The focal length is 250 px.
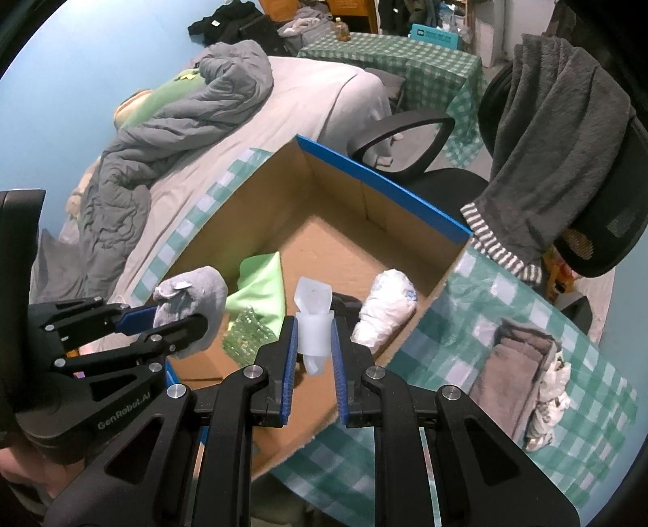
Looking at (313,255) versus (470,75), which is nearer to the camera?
(313,255)

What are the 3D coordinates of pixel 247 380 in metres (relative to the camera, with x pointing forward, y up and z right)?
(0.073, -0.038, -0.021)

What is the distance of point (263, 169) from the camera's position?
0.893ft

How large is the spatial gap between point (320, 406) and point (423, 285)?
0.19m

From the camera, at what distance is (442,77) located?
89.6 cm

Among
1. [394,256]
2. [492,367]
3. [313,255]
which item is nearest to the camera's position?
[492,367]

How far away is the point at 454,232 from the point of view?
0.19 meters

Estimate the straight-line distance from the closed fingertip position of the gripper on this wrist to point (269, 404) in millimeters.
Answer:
65

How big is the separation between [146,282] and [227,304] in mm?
222

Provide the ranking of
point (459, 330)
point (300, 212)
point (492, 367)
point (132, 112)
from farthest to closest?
1. point (132, 112)
2. point (300, 212)
3. point (459, 330)
4. point (492, 367)

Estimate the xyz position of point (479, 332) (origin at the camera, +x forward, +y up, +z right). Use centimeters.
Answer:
(24.0, -8.2, 19.6)

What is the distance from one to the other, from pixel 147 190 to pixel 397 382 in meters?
1.23

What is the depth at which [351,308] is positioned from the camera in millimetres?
269

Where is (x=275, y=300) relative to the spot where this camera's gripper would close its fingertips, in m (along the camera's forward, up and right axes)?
(0.178, -0.010, -0.049)

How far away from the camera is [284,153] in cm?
27.7

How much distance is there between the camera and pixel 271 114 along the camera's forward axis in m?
0.87

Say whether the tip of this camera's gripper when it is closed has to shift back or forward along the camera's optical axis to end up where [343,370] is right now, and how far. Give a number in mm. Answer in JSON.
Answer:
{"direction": "back", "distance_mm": 48}

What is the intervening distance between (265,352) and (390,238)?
25.4 cm

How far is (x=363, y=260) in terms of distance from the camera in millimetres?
310

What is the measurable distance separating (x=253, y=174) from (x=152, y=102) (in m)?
1.33

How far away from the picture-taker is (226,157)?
0.85 m

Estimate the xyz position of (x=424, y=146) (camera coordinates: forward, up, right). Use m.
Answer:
(1.167, 0.639, 0.608)

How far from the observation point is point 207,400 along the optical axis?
6.7cm

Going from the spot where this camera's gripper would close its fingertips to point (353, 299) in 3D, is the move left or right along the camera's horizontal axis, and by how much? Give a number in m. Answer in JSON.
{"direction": "right", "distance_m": 0.044}

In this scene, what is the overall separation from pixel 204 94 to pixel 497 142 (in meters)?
1.00

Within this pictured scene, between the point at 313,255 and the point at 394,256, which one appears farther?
the point at 313,255

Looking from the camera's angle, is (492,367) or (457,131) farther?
(457,131)
